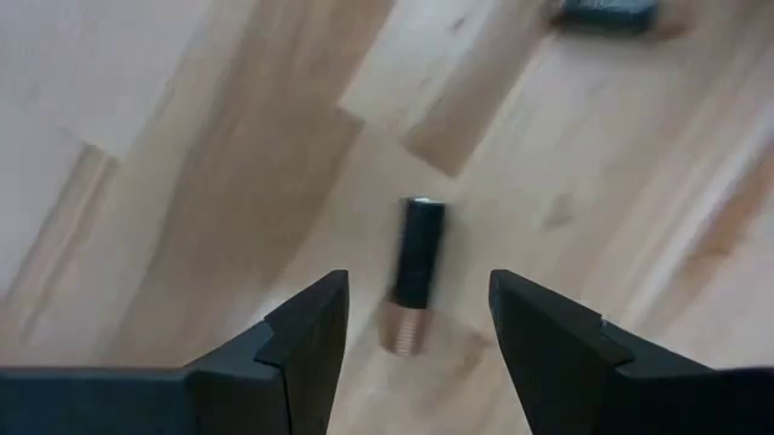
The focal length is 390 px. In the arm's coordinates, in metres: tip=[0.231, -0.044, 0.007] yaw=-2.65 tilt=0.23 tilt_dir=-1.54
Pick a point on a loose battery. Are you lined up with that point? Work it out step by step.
Loose battery: at (416, 272)
Where the gripper would land: (418, 278)
Offset right in the image ≈ 0.000 m
Offset up in the image ≈ 0.001 m
Image right, in the arm's axes = (cos(yaw), sin(yaw)) = (cos(-2.65), sin(-2.65)) = (-0.882, -0.472)
Image up, in the arm's axes = (-sin(yaw), cos(yaw)) = (0.472, -0.882)
Move = offset right · image right + offset up · image up = 0.000 · (-0.882, -0.472) + 0.001 · (0.472, -0.882) = (0.000, -0.001) m
Target = tip + move = (0.231, -0.044) + (0.000, -0.001) = (0.231, -0.045) m
Distance to move = √(0.000² + (-0.001)²) = 0.001 m
Lined up (within 0.02 m)? 0.001 < 0.02, so yes
